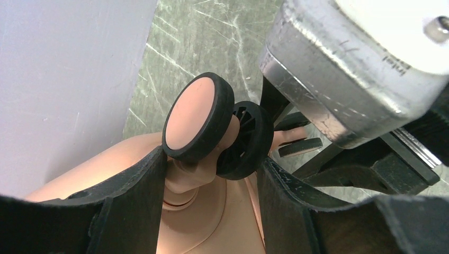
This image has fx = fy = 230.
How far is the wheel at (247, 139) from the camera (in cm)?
14.3
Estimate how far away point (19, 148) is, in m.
0.368
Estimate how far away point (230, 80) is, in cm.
41.9
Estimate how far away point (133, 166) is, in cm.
11.0
